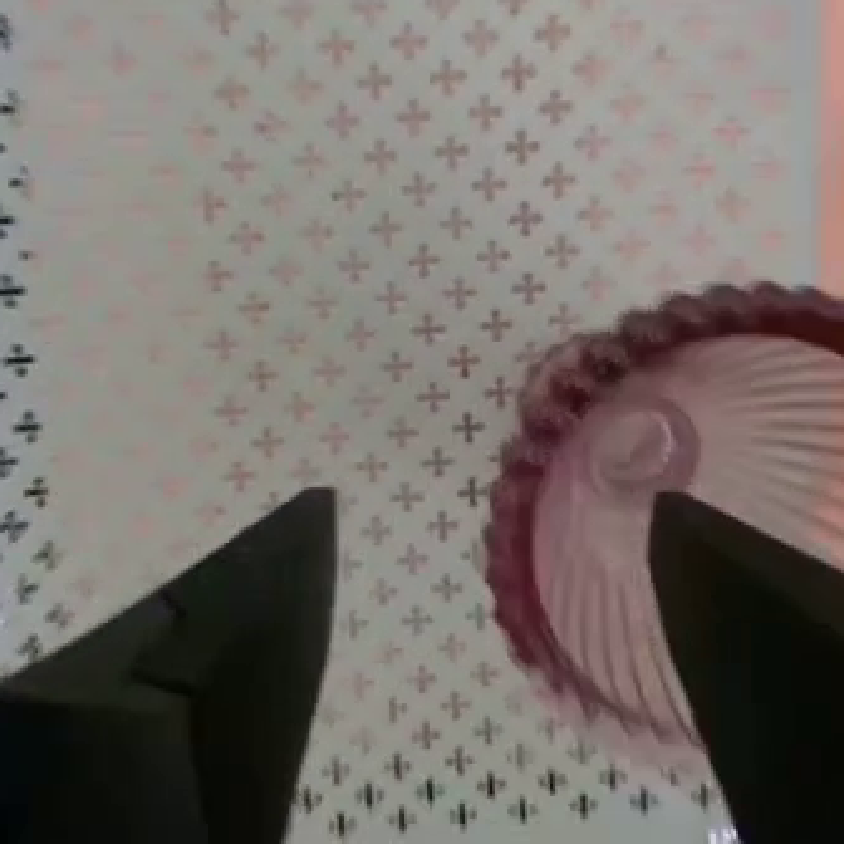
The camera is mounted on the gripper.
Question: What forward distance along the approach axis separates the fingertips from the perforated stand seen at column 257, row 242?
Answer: Projected onto the approach axis, the distance from the fingertips to the perforated stand seen at column 257, row 242 comes to 0.090m.

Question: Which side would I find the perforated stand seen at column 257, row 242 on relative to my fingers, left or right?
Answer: In the photo, the perforated stand seen at column 257, row 242 is found to the left of the gripper.

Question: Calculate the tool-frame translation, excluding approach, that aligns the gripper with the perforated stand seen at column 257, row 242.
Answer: To center the perforated stand seen at column 257, row 242 on the tool axis, the gripper moves 0.049m left and 0.022m up.

